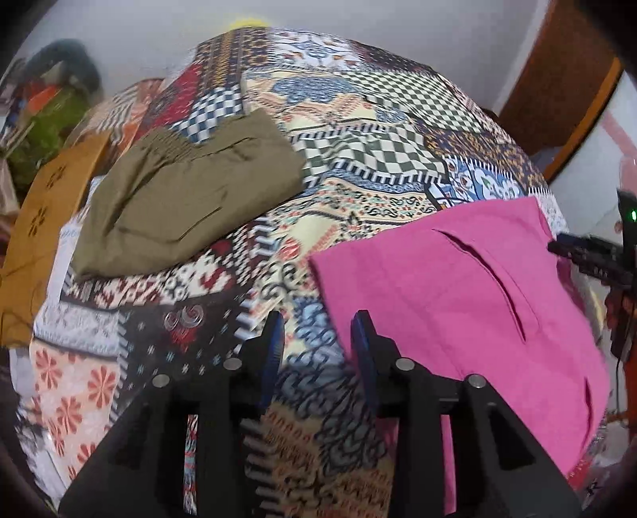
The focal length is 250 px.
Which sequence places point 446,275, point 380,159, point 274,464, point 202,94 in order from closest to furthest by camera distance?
point 274,464, point 446,275, point 380,159, point 202,94

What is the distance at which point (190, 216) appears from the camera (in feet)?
0.630

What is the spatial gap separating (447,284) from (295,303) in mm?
92

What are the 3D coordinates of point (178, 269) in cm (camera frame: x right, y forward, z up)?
(-12.0, 18.4, -1.1)

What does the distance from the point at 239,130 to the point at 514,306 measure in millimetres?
310

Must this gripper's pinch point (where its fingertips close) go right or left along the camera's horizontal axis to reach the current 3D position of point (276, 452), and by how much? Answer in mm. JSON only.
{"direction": "left", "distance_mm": 21}

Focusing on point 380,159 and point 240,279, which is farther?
point 380,159

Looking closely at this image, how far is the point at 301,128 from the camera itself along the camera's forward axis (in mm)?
270

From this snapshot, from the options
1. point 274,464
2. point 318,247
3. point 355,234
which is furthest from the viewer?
point 355,234

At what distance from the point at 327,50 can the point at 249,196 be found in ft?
1.596

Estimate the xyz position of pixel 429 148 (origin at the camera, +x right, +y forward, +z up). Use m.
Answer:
(0.140, 0.270, 0.138)

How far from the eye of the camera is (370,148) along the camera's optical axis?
0.769 feet

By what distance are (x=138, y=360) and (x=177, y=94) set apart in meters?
0.444

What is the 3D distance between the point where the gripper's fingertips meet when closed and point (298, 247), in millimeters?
49

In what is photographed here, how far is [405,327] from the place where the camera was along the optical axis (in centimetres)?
11.6

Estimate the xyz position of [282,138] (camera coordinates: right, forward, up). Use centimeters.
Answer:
(-4.4, 26.4, 13.9)

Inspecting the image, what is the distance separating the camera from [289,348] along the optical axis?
0.125 meters

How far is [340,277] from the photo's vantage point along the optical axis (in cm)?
13.7

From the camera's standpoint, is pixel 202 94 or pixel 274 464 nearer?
pixel 274 464

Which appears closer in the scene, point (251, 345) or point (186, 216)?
point (251, 345)

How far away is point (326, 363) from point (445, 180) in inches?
9.00

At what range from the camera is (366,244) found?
5.95 inches

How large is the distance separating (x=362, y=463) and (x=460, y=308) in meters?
0.100

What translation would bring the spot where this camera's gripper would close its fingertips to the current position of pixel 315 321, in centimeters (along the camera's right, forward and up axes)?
(-0.3, 0.5, -0.2)

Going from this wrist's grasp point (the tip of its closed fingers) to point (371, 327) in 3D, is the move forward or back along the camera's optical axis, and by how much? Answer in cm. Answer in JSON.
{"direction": "back", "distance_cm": 3.0}

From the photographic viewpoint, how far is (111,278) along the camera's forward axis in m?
0.171

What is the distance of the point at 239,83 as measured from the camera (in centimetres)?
31.6
